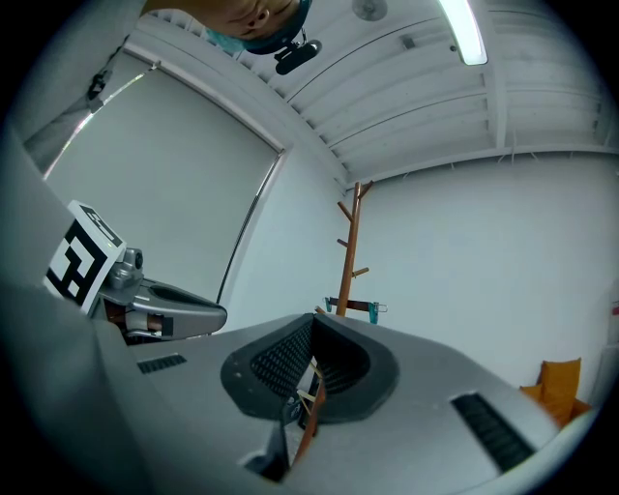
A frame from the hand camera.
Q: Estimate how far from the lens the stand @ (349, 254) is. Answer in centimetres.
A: 51.1cm
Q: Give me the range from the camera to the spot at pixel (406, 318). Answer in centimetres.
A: 100.7cm
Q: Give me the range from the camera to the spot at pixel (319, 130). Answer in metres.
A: 1.491m
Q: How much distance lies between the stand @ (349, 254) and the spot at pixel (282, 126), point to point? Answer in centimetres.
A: 158.3cm
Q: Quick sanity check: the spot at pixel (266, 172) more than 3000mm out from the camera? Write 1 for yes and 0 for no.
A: 0
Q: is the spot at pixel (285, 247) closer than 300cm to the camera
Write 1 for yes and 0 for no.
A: 1
